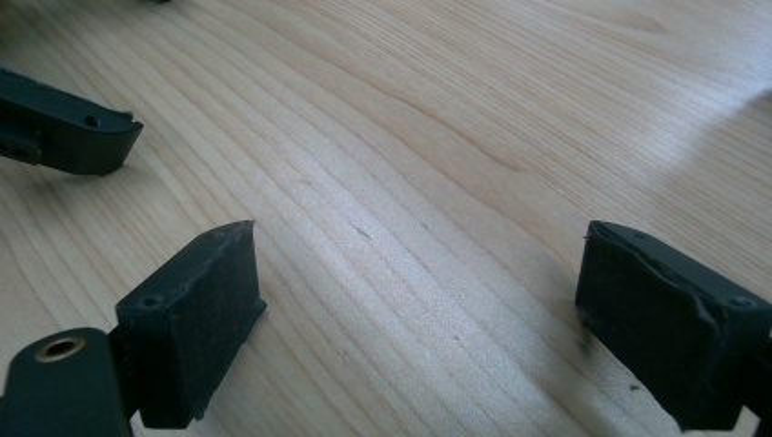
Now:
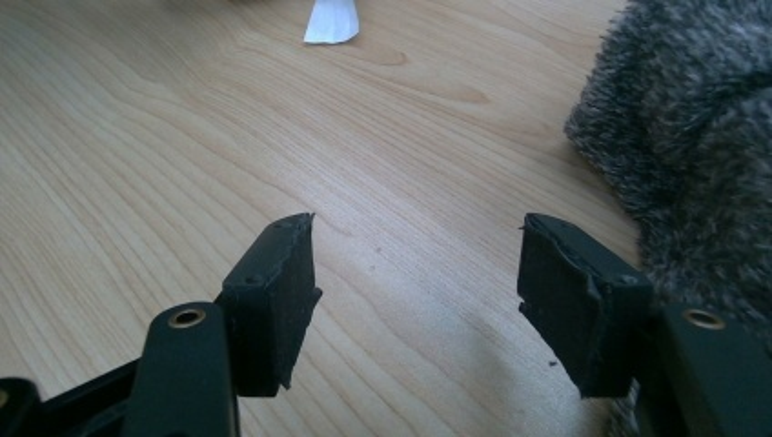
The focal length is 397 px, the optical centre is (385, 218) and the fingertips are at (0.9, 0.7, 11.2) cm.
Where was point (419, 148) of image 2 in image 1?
[590, 75]
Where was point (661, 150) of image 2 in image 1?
out of view
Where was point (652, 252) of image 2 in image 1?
out of view
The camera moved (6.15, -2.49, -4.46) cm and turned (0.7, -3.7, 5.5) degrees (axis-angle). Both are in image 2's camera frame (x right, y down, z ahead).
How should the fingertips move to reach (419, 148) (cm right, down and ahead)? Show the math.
Same point in image 1: (590, 75)
Lens distortion: small
Corrected for the turn = (590, 75) rotated by (-0.7, 3.7, -5.5) degrees = (607, 55)
Shift in x = 607 - 419 = 188 px
Pixels from centre = 607 - 385 = 222 px
Depth = (focal length × move right - pixels from centre × move ahead) / shift = (397 × 6.15 - 222 × (-4.46)) / 188 = (2441.55 - (-990.12)) / 188 = 3431.67 / 188 = 18.3 cm
Right of the camera = (x - centre x) × depth / focal length = (419 - 385) × 18.3 / 397 = 1.6 cm
Down from the camera = (y - centre y) × depth / focal length = (148 - 218) × 18.3 / 397 = -3.2 cm
From the fingertips = (right, down, depth) - fingertips = (1.6, -3.2, 18.3) - (0.9, 0.7, 11.2) = (0.7, -3.9, 7.1) cm
Between the fingers? no
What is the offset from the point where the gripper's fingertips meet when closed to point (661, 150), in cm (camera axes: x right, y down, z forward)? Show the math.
Same point in image 1: out of view, so can't triangulate
Depth ≈ 12.8 cm
Right of the camera = (x - centre x) × depth / focal length = (661 - 385) × 12.8 / 397 = 8.9 cm
Down from the camera = (y - centre y) × depth / focal length = (150 - 218) × 12.8 / 397 = -2.2 cm
From the fingertips = (right, down, depth) - fingertips = (8.9, -2.2, 12.8) - (0.9, 0.7, 11.2) = (8.0, -2.9, 1.6) cm
Between the fingers? no
